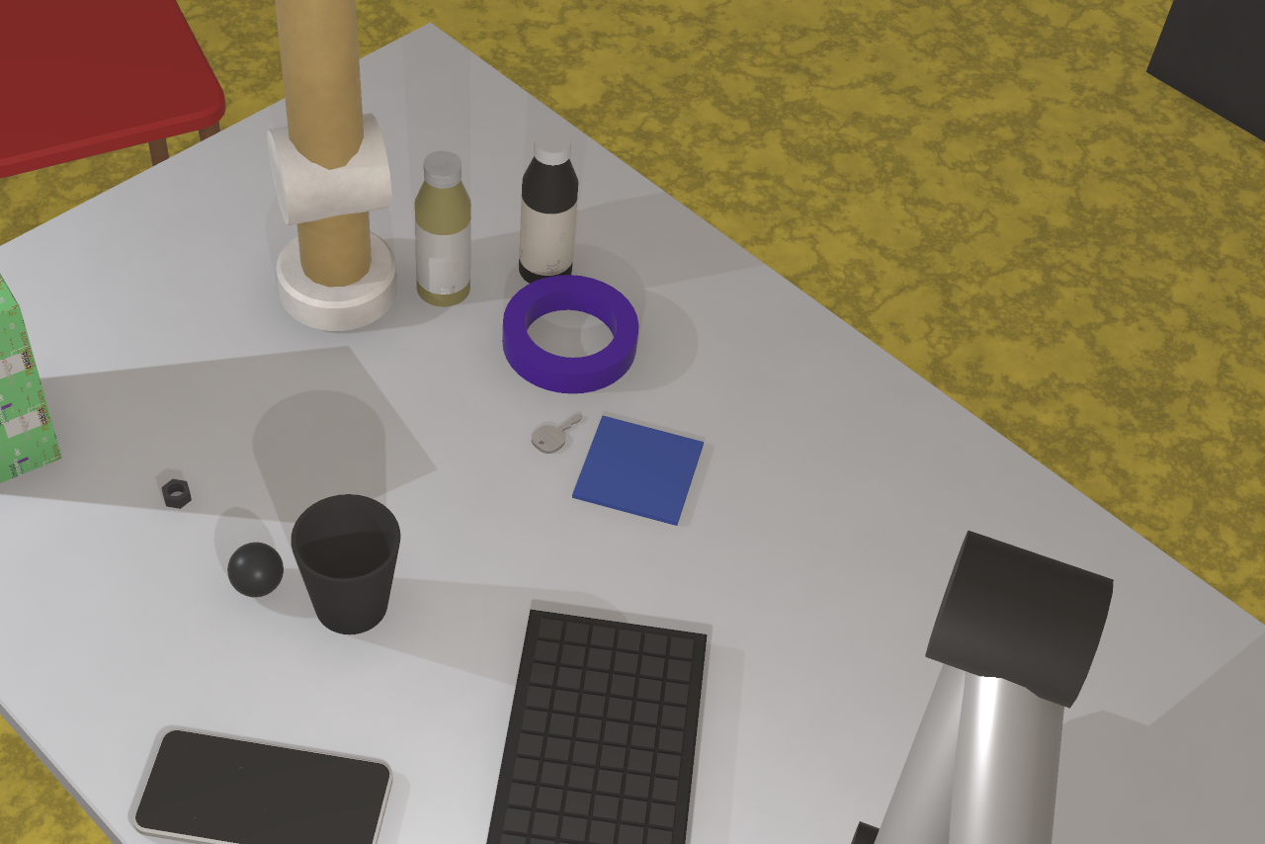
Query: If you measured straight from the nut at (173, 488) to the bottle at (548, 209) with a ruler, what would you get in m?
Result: 0.37 meters.
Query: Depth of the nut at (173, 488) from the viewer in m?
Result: 1.30 meters.
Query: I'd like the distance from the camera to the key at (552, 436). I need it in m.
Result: 1.37 meters.
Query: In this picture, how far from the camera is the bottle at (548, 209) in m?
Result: 1.41 meters.
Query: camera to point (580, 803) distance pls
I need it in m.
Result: 1.15 meters.
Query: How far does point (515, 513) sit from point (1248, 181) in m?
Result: 2.10 meters.
